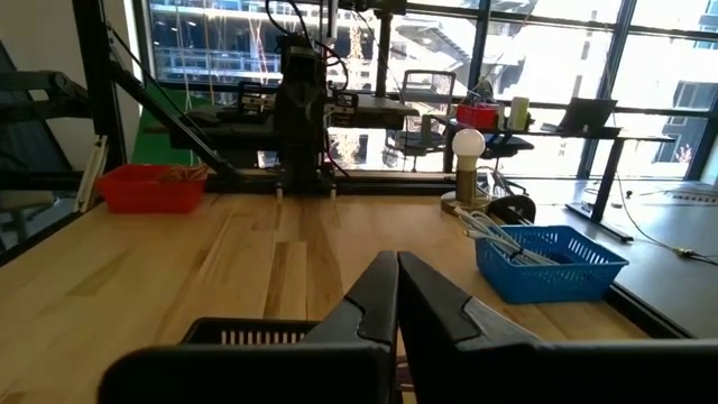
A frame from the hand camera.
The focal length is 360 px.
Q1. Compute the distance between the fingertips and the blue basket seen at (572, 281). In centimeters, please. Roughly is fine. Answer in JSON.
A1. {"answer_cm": 40}

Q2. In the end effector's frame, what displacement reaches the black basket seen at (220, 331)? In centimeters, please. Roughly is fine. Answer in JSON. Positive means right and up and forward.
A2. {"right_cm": -13, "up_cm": -14, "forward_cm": 14}

